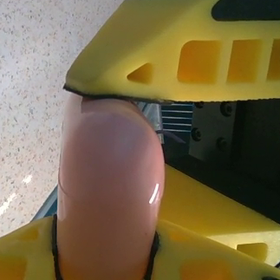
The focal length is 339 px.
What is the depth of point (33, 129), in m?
0.347
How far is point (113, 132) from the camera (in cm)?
6.4
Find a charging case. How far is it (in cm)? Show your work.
Location: (108, 194)
Endpoints: (59, 196), (159, 204)
Size in pixels = sqrt((159 - 59)^2 + (204 - 196)^2) = 100 px
Physical size ≈ 1.9 cm
Distance = focal length * physical size / size in pixels = 339 * 1.9 / 100 = 6.4 cm
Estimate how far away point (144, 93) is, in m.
0.081
